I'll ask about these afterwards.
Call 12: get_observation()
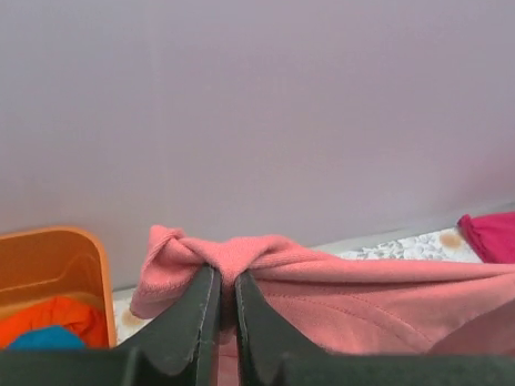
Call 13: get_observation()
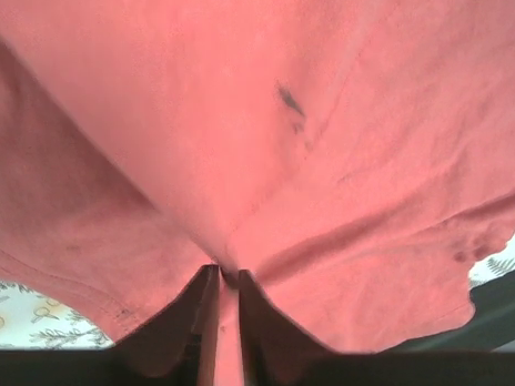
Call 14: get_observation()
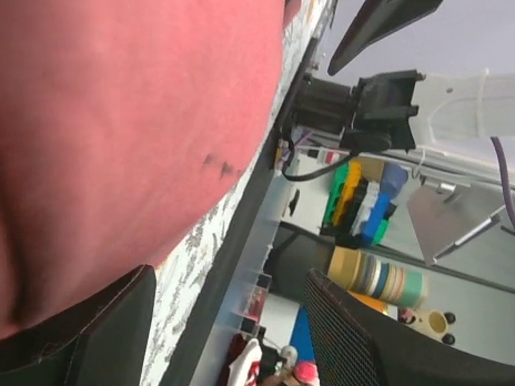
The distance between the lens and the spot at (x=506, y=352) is 282.5 cm.
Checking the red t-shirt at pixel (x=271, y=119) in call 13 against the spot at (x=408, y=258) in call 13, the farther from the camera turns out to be the spot at (x=408, y=258) in call 13.
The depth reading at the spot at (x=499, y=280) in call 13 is 33.5 cm.
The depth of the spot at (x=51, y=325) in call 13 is 20.2 cm.
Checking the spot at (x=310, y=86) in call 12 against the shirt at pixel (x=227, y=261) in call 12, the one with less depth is the shirt at pixel (x=227, y=261) in call 12.
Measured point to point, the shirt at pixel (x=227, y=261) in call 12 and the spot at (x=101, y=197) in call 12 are 50.7 cm apart.
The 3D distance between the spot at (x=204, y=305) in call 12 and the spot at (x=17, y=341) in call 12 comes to 59.9 cm.
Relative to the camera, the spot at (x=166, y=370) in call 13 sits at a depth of 6.0 cm.
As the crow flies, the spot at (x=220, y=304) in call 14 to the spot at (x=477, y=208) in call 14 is 66.4 cm.
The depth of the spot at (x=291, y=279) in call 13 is 23.0 cm.
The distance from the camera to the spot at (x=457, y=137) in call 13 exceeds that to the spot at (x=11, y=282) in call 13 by 4.5 cm.
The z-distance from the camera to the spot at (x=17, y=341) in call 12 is 57.4 cm.
